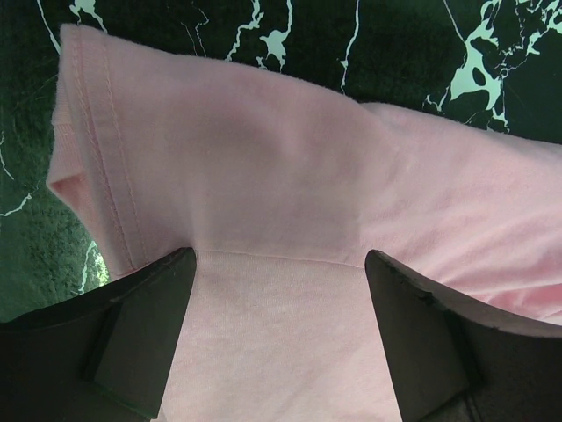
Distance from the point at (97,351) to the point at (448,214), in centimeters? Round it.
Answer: approximately 16 cm
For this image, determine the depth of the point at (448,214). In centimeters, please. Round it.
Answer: approximately 17 cm
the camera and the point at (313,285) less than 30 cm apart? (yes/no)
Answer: yes
